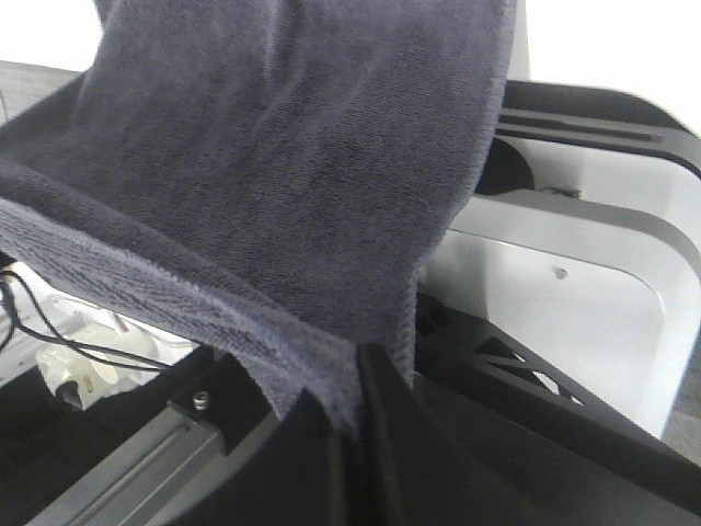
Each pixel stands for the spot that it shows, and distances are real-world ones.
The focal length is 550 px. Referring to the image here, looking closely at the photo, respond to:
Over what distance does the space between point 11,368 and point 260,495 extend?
3.470ft

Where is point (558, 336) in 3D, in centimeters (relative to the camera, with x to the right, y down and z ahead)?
(16.9, 7.6, 44.8)

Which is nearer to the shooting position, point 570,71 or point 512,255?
point 570,71

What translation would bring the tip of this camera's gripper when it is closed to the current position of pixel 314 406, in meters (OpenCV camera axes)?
(-0.006, -0.005, -0.030)

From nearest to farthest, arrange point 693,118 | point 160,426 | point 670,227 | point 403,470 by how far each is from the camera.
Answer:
point 403,470 → point 693,118 → point 160,426 → point 670,227

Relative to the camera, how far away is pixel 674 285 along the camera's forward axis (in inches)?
15.46

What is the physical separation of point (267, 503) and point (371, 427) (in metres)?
0.025

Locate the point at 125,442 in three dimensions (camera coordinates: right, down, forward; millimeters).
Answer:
(-120, 106, 295)

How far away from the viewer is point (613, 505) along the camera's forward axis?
0.811 feet

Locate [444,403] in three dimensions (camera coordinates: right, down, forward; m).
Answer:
(0.056, 0.095, 0.328)

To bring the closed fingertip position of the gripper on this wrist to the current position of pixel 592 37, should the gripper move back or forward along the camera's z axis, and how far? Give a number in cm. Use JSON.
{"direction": "forward", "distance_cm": 9.4}

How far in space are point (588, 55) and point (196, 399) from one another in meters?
0.246

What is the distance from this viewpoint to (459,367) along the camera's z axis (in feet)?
1.155

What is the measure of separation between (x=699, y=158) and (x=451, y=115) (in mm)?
365

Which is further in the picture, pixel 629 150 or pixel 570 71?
pixel 629 150

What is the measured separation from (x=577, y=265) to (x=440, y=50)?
0.246m

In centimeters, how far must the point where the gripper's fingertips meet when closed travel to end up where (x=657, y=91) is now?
17.2

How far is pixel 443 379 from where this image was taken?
1.149ft

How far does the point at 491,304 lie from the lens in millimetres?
466

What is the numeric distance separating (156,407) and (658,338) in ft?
1.151

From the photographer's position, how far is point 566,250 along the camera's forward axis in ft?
1.373

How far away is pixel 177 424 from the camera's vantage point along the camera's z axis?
0.958 feet

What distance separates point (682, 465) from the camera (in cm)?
25.6

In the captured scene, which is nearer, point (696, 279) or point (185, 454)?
point (185, 454)

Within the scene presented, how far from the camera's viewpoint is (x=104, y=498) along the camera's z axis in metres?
0.263

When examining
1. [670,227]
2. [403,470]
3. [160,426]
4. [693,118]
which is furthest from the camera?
[670,227]

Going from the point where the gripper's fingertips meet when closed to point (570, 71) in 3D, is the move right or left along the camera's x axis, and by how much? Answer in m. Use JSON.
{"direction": "right", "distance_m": 0.089}
